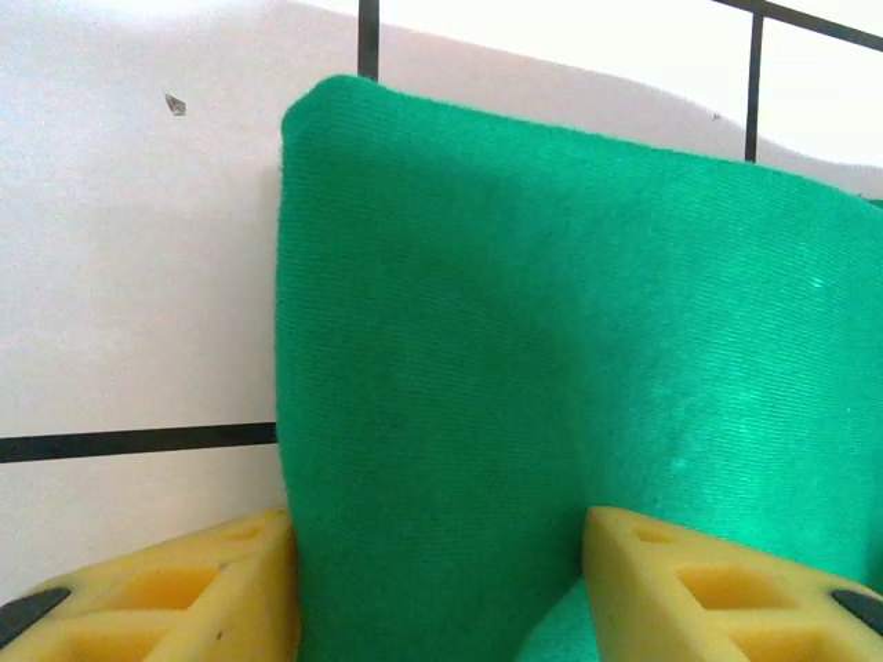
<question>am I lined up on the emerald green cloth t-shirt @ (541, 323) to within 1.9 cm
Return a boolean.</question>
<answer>false</answer>
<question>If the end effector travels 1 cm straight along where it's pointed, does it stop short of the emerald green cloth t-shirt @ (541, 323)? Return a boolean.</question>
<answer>true</answer>
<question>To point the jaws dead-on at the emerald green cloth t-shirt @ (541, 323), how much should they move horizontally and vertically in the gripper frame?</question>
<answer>right: 1.8 cm, then up: 2.9 cm</answer>
